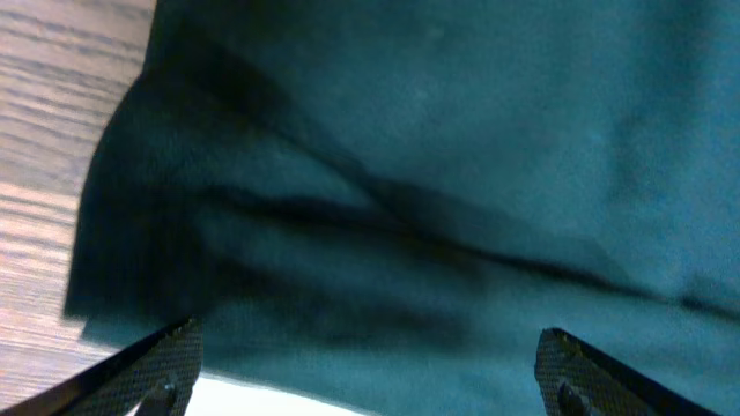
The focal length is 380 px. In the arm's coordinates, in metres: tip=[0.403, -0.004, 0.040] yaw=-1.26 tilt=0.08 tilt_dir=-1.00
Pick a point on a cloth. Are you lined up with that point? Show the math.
Cloth: at (407, 180)
Going straight down, the gripper lands at: (359, 257)
Offset right in the picture ≈ 0.016 m
Offset up in the picture ≈ 0.026 m
Picture right, in the arm's axes = (cos(yaw), sin(yaw)) = (cos(-1.26), sin(-1.26)) = (0.306, -0.952)
Picture up, in the arm's axes = (-sin(yaw), cos(yaw)) = (0.952, 0.306)
Move = offset right × picture right + offset up × picture up = 0.016 × (0.306, -0.952) + 0.026 × (0.952, 0.306) = (0.030, -0.007) m
Goal = tip + move = (0.403, -0.004) + (0.030, -0.007) = (0.433, -0.011) m
Length of the move = √(0.030² + (-0.007)²) = 0.031 m
Lined up (within 0.02 m)? 0.031 ≥ 0.02, so no
